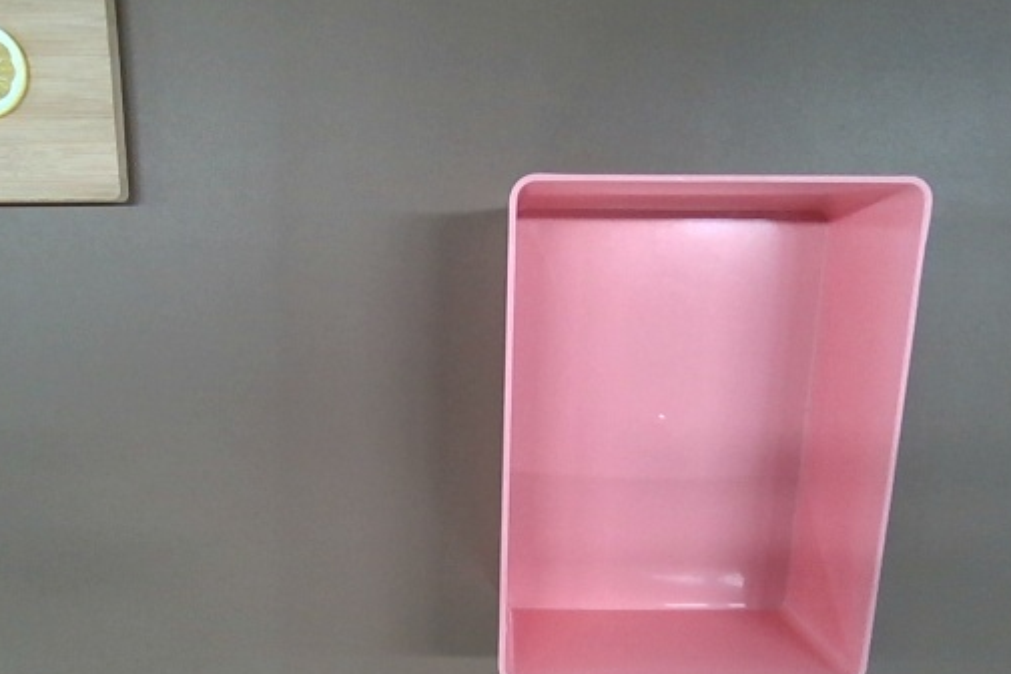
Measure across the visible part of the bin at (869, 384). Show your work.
Real size ≈ 25.5 cm
Edges: (505, 427), (900, 436)
Size in the image = √((900 - 505)² + (436 - 427)²) = 395 px
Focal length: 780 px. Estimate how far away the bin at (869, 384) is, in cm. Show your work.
Distance from the camera = focal length × real size / size in the image = 780 × 25.5 / 395 = 50.4 cm
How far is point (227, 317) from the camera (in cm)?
55.8
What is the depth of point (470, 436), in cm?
57.5
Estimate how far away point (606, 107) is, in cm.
52.4
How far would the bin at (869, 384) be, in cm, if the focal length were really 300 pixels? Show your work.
Distance from the camera = focal length × real size / size in the image = 300 × 25.5 / 395 = 19.4 cm
